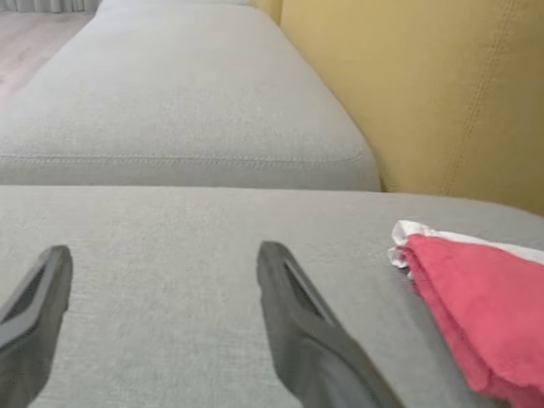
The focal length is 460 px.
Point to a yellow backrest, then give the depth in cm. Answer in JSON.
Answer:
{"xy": [495, 33], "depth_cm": 53.8}

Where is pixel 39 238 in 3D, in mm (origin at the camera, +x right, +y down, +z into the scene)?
(-170, 25, 315)

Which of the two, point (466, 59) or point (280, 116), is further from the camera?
point (280, 116)

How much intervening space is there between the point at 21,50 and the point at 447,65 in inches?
93.03

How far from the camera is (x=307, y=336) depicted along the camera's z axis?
0.276 feet

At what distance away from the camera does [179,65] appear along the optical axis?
0.797 m

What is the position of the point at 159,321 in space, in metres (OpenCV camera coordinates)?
(-0.065, 0.069, 0.265)

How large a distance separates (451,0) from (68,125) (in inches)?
18.99

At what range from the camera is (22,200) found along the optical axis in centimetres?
37.3

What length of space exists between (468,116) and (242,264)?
371 mm

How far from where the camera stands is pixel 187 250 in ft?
1.083

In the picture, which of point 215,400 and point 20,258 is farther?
point 20,258

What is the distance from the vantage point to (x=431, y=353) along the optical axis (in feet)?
0.937

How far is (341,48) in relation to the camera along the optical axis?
0.924 metres

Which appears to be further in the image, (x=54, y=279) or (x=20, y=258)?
(x=20, y=258)

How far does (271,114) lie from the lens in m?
0.661

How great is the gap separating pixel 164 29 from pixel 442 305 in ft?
3.139

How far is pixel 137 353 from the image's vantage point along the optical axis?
0.241 meters
